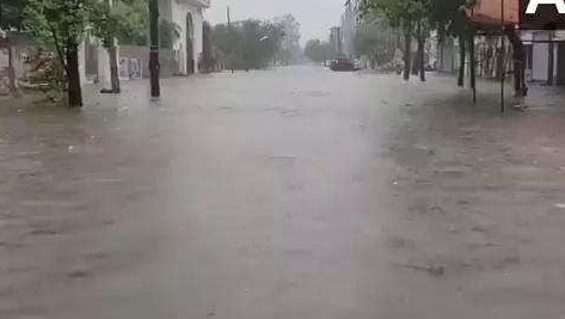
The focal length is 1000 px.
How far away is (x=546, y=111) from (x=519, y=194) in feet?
48.8

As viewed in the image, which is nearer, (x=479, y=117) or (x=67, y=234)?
(x=67, y=234)

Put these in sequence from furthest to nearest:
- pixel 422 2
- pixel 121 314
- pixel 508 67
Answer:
pixel 508 67 → pixel 422 2 → pixel 121 314

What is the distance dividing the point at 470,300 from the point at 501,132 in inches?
494

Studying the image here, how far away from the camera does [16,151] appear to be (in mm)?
14613

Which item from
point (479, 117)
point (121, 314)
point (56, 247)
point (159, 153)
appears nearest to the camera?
point (121, 314)

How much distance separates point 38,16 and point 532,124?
12.0 m

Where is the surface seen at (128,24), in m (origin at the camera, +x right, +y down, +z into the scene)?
(-4.12, -3.61, 26.82)

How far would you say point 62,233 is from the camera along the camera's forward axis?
7.74 m

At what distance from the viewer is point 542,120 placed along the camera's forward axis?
20832 millimetres

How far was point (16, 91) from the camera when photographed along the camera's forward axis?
110 ft

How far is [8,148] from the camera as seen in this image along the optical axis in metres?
15.0

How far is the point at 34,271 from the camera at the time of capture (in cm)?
637

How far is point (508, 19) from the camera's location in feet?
76.9

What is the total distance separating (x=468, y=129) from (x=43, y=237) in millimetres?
12106

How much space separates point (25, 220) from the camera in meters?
8.38

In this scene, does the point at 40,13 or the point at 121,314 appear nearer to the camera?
the point at 121,314

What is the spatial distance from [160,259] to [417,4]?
2556cm

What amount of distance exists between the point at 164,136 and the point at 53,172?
17.2 feet

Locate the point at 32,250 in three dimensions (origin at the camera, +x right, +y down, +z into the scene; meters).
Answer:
(-1.75, 0.64, 7.07)

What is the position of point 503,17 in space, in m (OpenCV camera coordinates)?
(5.16, -3.32, 23.35)

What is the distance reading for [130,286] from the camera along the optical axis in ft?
19.5

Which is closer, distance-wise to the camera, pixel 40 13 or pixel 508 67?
pixel 40 13
